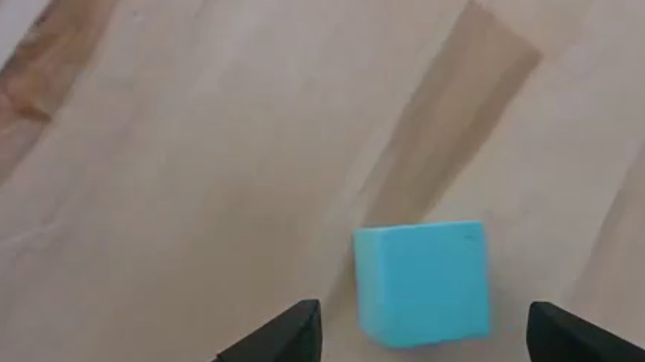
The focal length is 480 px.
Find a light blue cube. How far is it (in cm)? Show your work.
Pixel: (421, 282)
Edge pixels: (418, 224), (426, 343)
Apparent span = √((426 − 418)² + (343 − 224)²) = 119 px
Actual span ≈ 3.1 cm
Distance from the camera = focal length × actual span ÷ apparent span = 480 × 3.1 ÷ 119 = 12.5 cm
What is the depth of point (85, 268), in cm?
12.6
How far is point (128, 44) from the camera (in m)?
0.13
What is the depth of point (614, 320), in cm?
17.3
